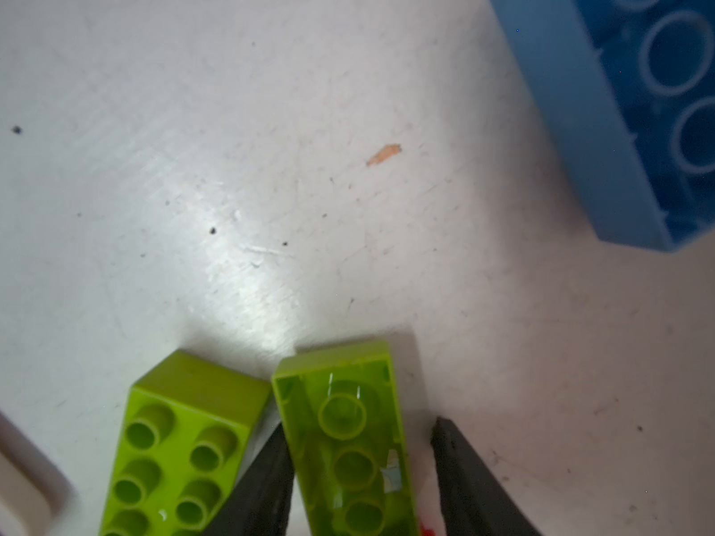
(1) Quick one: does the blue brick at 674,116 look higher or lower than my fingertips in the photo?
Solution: higher
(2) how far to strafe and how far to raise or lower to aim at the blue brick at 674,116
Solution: 6.4 centimeters right, 8.6 centimeters up
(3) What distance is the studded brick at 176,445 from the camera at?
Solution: 7.7 centimeters
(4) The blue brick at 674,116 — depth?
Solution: 6.0 centimeters
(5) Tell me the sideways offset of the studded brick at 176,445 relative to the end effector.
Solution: 4.7 centimeters left
